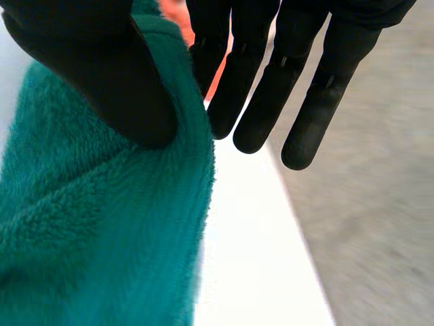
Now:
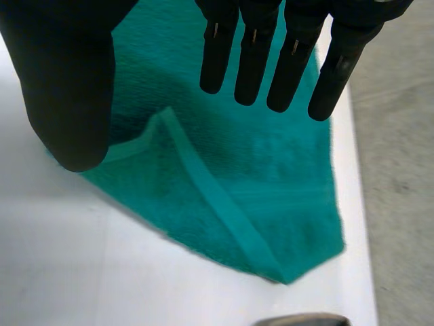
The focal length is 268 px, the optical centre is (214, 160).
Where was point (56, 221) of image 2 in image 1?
out of view
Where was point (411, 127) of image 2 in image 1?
[367, 258]
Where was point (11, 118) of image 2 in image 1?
out of view
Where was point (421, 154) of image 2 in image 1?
[388, 290]
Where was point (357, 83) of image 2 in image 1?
[301, 212]
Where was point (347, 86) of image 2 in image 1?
[292, 216]
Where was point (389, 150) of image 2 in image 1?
[355, 287]
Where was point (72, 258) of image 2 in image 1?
out of view
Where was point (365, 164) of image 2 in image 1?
[335, 306]
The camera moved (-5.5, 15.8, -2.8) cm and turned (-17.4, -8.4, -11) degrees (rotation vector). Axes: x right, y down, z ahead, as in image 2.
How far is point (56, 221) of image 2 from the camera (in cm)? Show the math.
Same point in image 1: out of view, so can't triangulate
Depth by eye ≈ 13.7 cm
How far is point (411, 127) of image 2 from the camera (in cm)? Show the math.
Same point in image 1: (367, 258)
Lens distortion: small
With the camera's turn undone = (367, 258) rotated by (17.4, 8.4, 11) degrees = (394, 209)
Disparity in y = 209 − 127 = 82 px
Pixels from centre = 209 − 160 = 49 px
Depth = (focal length × move down − pixels from centre × move ahead) / disparity = (268 × 15.8 − 49 × (-2.8)) / 82 = (4234.4 − (-137.2)) / 82 = 4371.6 / 82 = 53.3 cm
